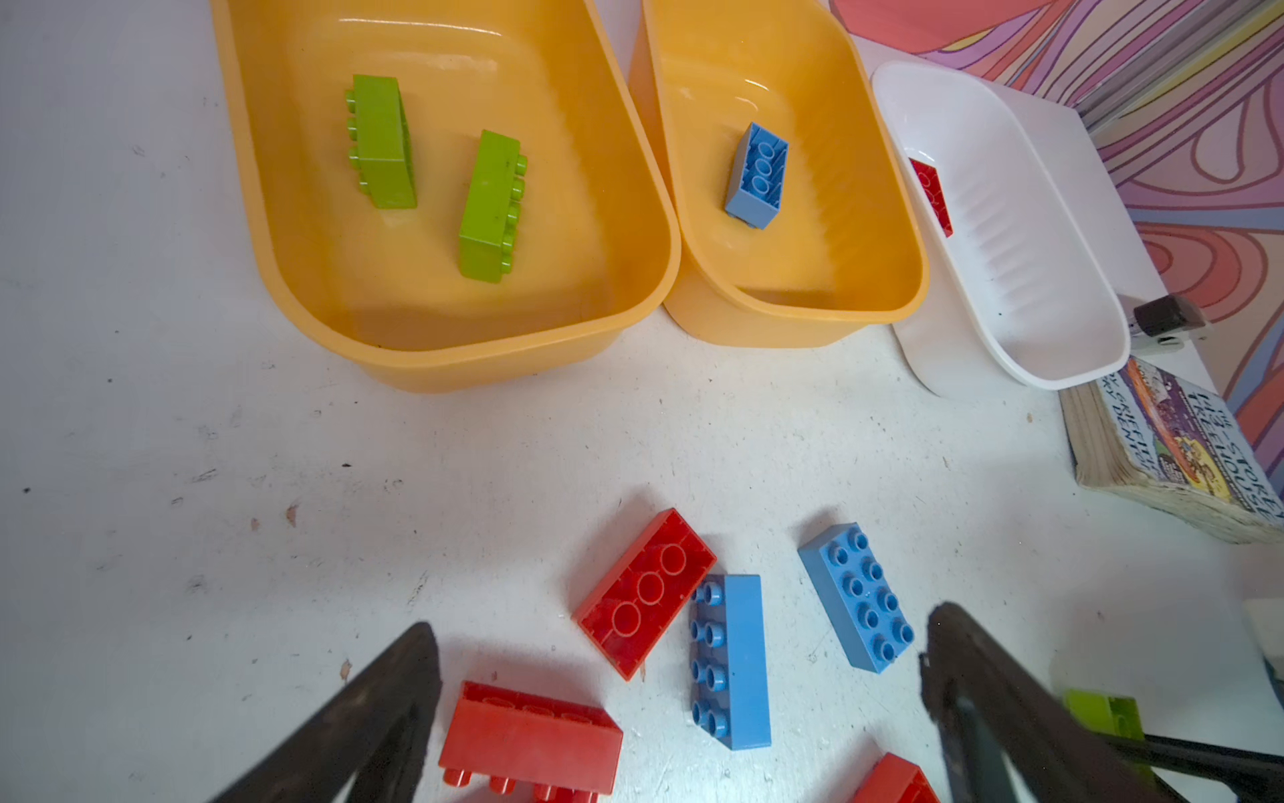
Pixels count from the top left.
The width of the blue brick @ (729, 664) is 35 mm.
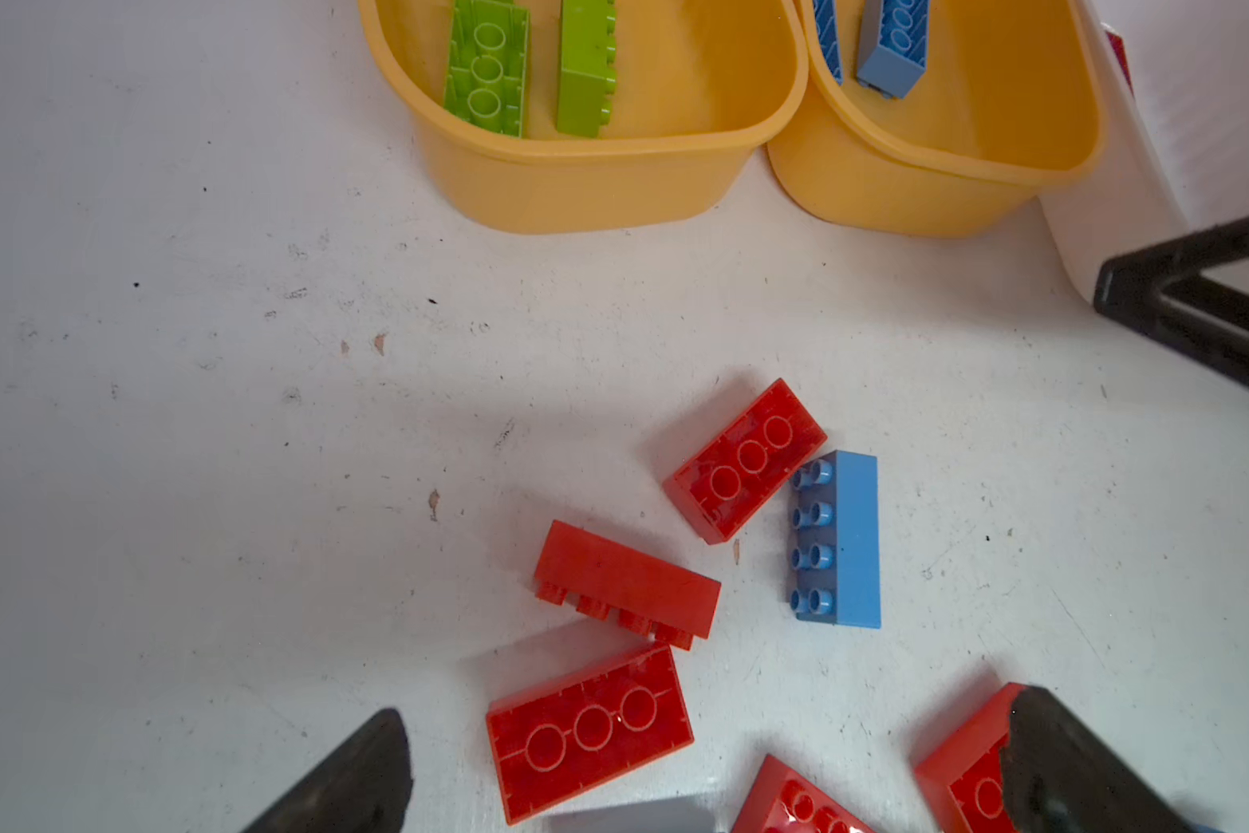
The width of the glossy red rectangular plastic brick @ (742, 468) is 31 mm.
